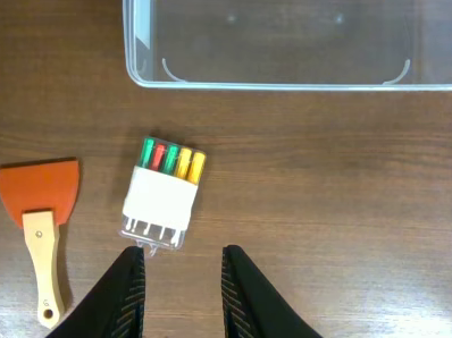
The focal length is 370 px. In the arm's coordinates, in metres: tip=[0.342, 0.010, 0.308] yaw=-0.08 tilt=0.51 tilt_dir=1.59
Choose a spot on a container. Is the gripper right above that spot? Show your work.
Container: pixel (267, 9)
Where the gripper would land: (200, 179)
Error right in the image ≈ 0.074 m
Error up in the image ≈ 0.193 m
Image right, in the arm's axes = (cos(yaw), sin(yaw)) = (cos(-0.08), sin(-0.08)) = (0.997, -0.080)
Image up, in the arm's axes = (-sin(yaw), cos(yaw)) = (0.080, 0.997)
Move = error right · image right + error up · image up = 0.074 · (0.997, -0.080) + 0.193 · (0.080, 0.997) = (0.089, 0.187) m
Goal = tip + move = (0.342, 0.010) + (0.089, 0.187) = (0.431, 0.197) m
Length of the move = √(0.089² + 0.187²) = 0.207 m
Lined up (within 0.02 m)? 0.207 ≥ 0.02, so no
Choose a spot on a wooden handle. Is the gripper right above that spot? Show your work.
Wooden handle: pixel (40, 228)
Where the gripper would land: (200, 179)
Error right in the image ≈ -0.176 m
Error up in the image ≈ -0.057 m
Image right, in the arm's axes = (cos(yaw), sin(yaw)) = (cos(-0.08), sin(-0.08)) = (0.997, -0.080)
Image up, in the arm's axes = (-sin(yaw), cos(yaw)) = (0.080, 0.997)
Move = error right · image right + error up · image up = -0.176 · (0.997, -0.080) + (-0.057) · (0.080, 0.997) = (-0.180, -0.043) m
Goal = tip + move = (0.342, 0.010) + (-0.180, -0.043) = (0.162, -0.033) m
Length of the move = √((-0.180)² + (-0.043)²) = 0.185 m
Lined up (within 0.02 m)? 0.185 ≥ 0.02, so no
